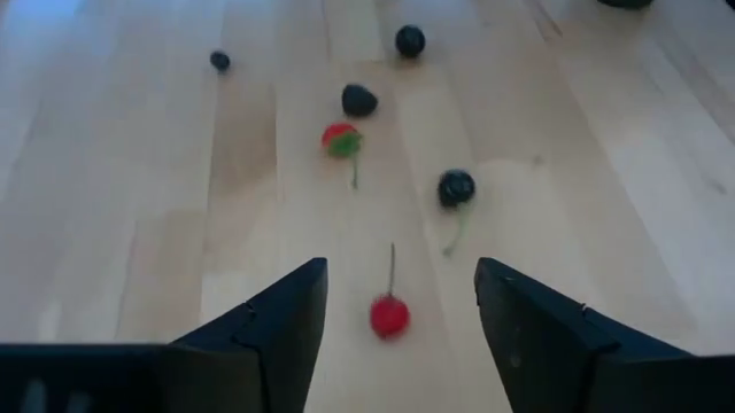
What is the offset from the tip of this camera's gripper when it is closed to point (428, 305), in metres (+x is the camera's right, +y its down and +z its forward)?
(0.025, 0.039, 0.114)

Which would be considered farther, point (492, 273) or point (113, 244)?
point (113, 244)

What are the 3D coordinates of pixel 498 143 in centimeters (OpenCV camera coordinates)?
(9.7, -5.0, 28.0)

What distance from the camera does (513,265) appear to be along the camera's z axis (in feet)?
0.77

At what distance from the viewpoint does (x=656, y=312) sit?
8.62 inches

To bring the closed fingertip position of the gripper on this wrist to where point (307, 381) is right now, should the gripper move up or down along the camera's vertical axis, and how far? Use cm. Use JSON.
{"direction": "down", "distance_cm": 1.9}

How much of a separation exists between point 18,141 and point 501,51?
1.328 feet

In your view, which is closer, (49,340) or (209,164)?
(49,340)

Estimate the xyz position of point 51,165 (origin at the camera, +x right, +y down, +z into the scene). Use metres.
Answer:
(-0.242, -0.034, 0.278)

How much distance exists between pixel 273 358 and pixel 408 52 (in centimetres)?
30.5

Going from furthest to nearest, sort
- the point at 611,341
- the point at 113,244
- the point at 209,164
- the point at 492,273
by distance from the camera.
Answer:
the point at 209,164
the point at 113,244
the point at 492,273
the point at 611,341

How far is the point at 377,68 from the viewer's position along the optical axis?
0.32 metres

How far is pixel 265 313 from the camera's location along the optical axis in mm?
70

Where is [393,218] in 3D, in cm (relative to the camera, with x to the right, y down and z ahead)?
(1.5, 0.6, 25.1)

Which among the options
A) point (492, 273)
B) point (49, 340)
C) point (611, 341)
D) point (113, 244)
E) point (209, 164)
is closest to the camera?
point (611, 341)

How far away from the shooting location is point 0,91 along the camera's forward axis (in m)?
0.32

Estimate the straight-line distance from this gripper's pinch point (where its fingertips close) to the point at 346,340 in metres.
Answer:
0.12

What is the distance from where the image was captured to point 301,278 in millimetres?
88

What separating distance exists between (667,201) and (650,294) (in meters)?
0.07

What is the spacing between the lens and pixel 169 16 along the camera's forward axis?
36.3 cm

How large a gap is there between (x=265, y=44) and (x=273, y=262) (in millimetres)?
215

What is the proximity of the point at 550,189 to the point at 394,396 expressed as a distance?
0.17 metres

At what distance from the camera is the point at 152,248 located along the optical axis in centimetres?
24.4

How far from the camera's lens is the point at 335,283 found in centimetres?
23.1

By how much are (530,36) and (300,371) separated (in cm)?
36.1

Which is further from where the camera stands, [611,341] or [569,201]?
[569,201]

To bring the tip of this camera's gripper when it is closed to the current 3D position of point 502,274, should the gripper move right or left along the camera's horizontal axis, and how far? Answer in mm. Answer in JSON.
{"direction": "right", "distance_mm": 22}
